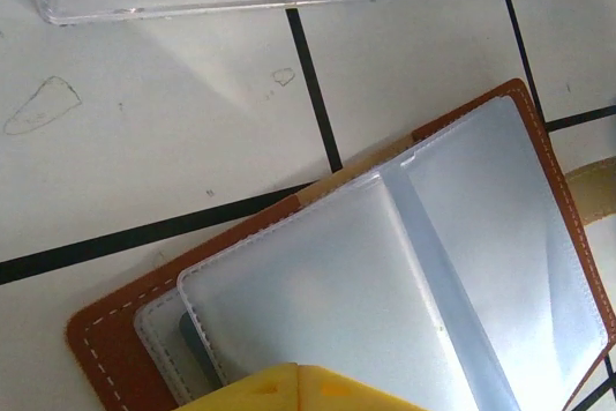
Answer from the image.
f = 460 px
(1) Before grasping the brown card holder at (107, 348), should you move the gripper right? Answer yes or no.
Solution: No.
